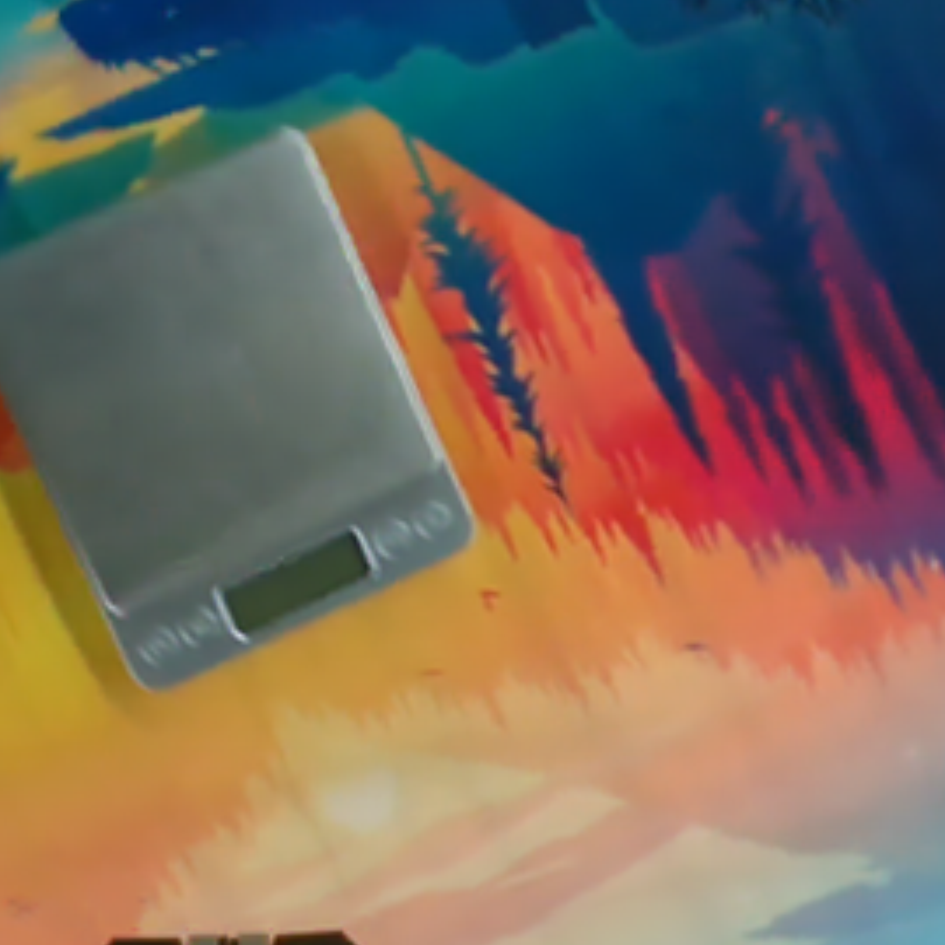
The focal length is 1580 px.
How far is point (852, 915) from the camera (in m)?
0.427
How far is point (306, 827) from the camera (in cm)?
41.6
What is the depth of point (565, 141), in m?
0.407
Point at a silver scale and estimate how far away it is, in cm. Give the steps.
Position in the image: (183, 330)
Endpoints: (127, 204), (310, 617)
Span in the image = √((310 − 127)² + (617 − 204)²) = 452 px
Physical span ≈ 11.3 cm
Distance = focal length × physical span / span in the image = 1580 × 11.3 / 452 = 39.5 cm
